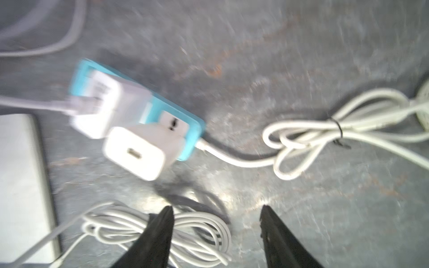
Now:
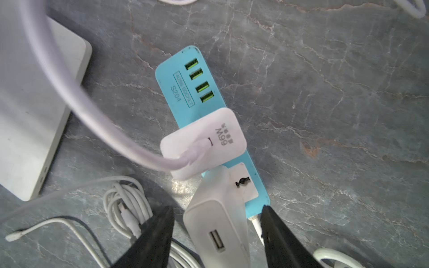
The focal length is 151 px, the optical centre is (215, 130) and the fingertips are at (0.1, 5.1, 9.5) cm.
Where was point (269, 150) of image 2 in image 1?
[190, 93]
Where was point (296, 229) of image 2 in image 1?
[245, 134]
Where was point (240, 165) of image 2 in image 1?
[163, 114]
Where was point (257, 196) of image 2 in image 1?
[189, 126]
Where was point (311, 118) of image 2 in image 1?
[200, 49]
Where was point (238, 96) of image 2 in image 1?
[146, 72]
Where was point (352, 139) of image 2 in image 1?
[235, 41]
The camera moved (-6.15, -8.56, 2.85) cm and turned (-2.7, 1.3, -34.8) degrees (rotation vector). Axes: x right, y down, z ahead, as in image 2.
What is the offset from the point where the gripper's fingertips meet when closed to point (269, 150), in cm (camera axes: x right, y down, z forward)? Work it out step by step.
Match in image 1: (190, 93)
Lens distortion: small
Corrected for the turn = (190, 93) rotated by (2.7, -1.3, 34.8) degrees = (214, 77)
Disparity in y = 77 - 150 = -73 px
Pixels from centre = 77 - 130 = -53 px
Depth = (focal length × move down - pixels from centre × move ahead) / disparity = (151 × (-8.56) - (-53) × 2.85) / (-73) = (-1292.56 - (-151.05)) / (-73) = -1141.51 / (-73) = 15.6 cm
Right of the camera ≈ 5.6 cm
Down from the camera ≈ 1.9 cm
Offset = (right, down, depth) - fingertips = (5.6, 1.9, 15.6) - (0.1, 5.1, 9.5) = (5.5, -3.2, 6.1) cm
Between the fingers? no
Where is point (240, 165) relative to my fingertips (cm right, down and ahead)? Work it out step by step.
Match in image 1: (163, 114)
Lens distortion: small
Corrected for the turn = (163, 114) rotated by (2.7, -1.3, 34.8) degrees = (180, 79)
Disparity in y = 79 - 165 = -86 px
Pixels from centre = 79 - 130 = -51 px
Depth = (focal length × move down - pixels from centre × move ahead) / disparity = (151 × (-8.56) - (-51) × 2.85) / (-86) = (-1292.56 - (-145.35)) / (-86) = -1147.21 / (-86) = 13.3 cm
Right of the camera ≈ 2.2 cm
Down from the camera ≈ 2.9 cm
Offset = (right, down, depth) - fingertips = (2.2, 2.9, 13.3) - (0.1, 5.1, 9.5) = (2.1, -2.2, 3.8) cm
Between the fingers? no
